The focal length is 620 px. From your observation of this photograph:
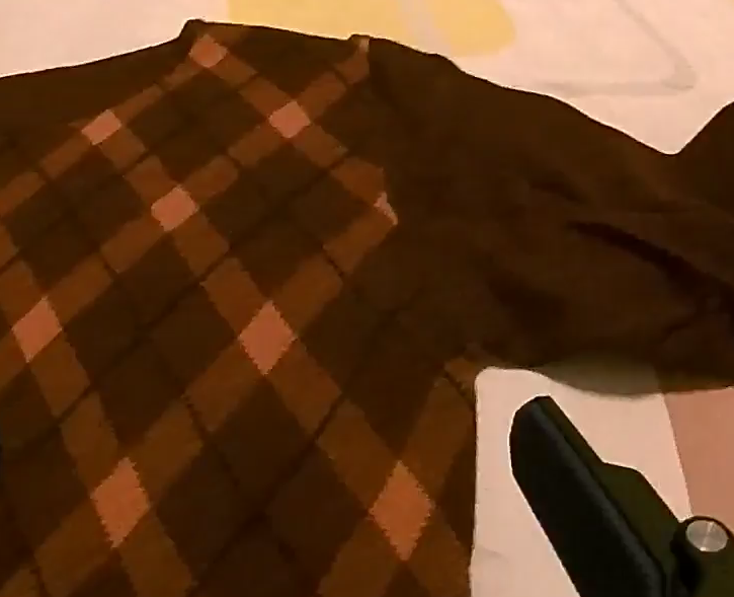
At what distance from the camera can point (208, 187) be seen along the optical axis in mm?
250

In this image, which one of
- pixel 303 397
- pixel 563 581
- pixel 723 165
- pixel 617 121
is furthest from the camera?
pixel 617 121

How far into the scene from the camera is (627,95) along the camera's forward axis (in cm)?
30.2

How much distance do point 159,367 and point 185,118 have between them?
0.136 metres

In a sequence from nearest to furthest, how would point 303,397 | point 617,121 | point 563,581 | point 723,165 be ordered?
point 563,581 → point 303,397 → point 723,165 → point 617,121

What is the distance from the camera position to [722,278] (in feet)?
0.631

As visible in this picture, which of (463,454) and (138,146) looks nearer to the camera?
(463,454)

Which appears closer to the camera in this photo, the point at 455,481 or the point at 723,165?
the point at 455,481

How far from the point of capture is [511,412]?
195 millimetres

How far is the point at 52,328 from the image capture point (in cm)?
20.4

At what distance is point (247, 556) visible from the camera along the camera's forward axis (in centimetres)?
15.9

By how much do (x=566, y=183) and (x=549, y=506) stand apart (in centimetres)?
17.4

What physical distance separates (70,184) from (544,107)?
222mm

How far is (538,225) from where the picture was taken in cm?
23.2

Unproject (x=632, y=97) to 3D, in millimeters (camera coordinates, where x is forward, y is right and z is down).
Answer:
(300, 145, -101)

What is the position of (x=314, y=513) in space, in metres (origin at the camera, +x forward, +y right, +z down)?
(0.169, -0.013, 0.061)

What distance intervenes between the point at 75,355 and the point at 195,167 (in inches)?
3.96

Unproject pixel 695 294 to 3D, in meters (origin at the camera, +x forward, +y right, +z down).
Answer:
(0.196, 0.114, 0.001)

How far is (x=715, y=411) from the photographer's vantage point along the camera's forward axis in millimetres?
193

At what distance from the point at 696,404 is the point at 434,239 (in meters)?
0.115

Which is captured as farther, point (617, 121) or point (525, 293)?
point (617, 121)

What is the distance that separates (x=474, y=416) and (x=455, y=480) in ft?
0.074

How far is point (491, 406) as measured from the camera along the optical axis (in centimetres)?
19.6
